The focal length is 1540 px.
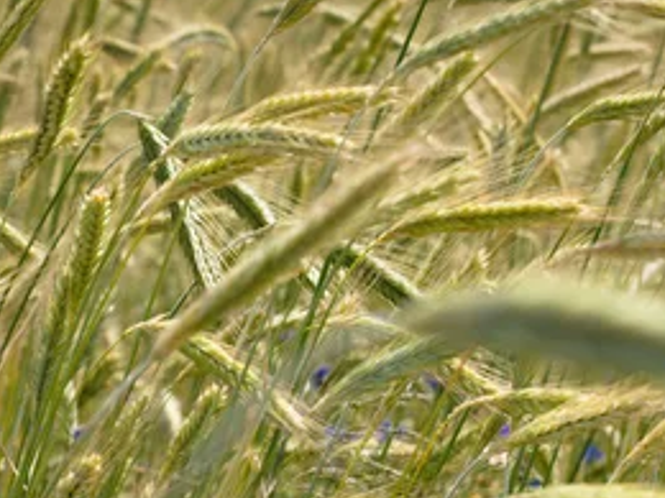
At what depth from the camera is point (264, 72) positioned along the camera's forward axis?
5.51 m

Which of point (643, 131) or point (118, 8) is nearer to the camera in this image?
point (643, 131)

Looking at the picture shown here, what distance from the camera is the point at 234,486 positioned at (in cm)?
209

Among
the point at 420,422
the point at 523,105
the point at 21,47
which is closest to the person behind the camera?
the point at 420,422

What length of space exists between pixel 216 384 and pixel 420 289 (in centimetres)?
35

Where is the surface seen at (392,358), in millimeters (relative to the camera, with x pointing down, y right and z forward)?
(134, 73, 1899)

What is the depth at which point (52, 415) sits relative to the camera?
1.98 metres

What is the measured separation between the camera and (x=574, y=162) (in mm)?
5075

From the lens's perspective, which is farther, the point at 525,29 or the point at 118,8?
the point at 118,8

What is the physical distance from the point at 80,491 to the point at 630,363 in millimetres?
1146

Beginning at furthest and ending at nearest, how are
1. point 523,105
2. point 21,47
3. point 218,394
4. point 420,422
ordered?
point 21,47, point 523,105, point 420,422, point 218,394

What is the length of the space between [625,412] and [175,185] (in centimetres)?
60

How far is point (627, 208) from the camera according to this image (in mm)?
2175

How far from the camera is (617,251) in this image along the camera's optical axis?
1.58m

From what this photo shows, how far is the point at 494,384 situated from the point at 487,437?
0.26 feet

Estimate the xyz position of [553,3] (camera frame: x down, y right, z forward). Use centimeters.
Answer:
(-32, 29, 201)

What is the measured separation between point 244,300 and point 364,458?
1152mm

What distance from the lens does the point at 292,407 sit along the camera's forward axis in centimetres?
191

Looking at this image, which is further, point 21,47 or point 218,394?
point 21,47

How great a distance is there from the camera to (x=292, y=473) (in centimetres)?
261

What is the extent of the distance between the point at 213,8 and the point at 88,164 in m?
3.50

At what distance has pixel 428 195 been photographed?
190cm

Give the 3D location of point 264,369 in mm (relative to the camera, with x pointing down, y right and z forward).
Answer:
(171, -97, 2203)
